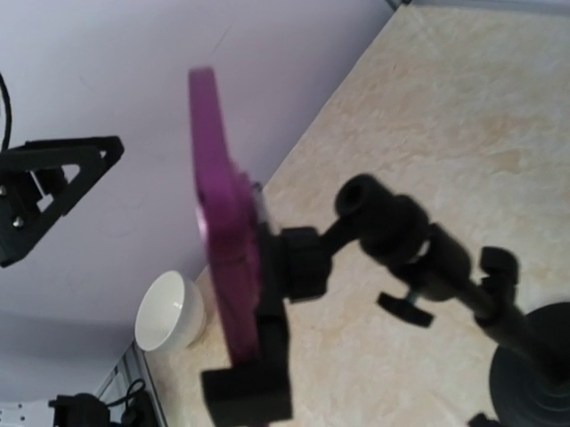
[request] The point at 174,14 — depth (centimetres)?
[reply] 58.1 centimetres
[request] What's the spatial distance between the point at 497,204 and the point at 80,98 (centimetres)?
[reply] 52.1 centimetres
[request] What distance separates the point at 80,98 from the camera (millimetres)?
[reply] 570 millimetres
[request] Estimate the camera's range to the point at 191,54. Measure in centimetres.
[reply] 61.4 centimetres
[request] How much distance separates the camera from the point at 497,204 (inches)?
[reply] 15.7 inches
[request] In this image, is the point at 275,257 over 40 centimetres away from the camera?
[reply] no
